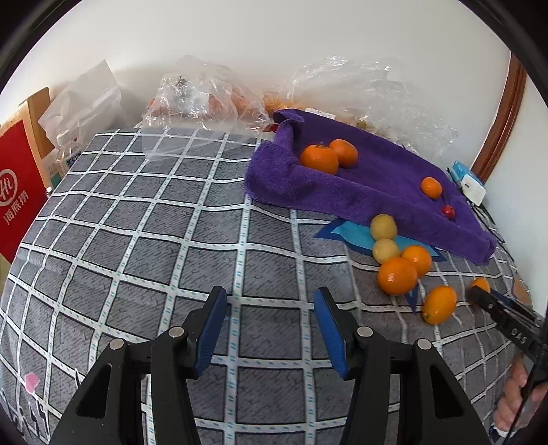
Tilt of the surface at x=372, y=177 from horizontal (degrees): 2°
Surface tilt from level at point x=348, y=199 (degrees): 84°
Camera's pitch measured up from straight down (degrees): 46°
